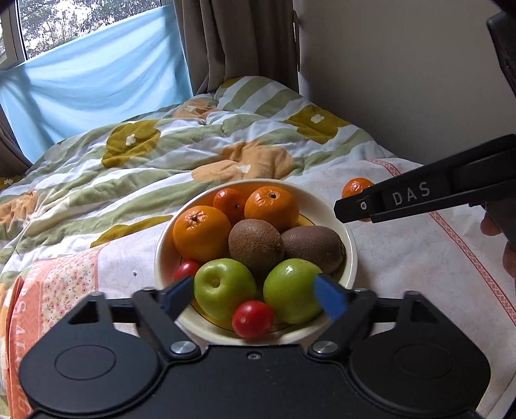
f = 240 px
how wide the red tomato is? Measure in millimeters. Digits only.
32

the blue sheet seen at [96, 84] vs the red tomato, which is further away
blue sheet

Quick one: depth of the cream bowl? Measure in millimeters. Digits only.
223

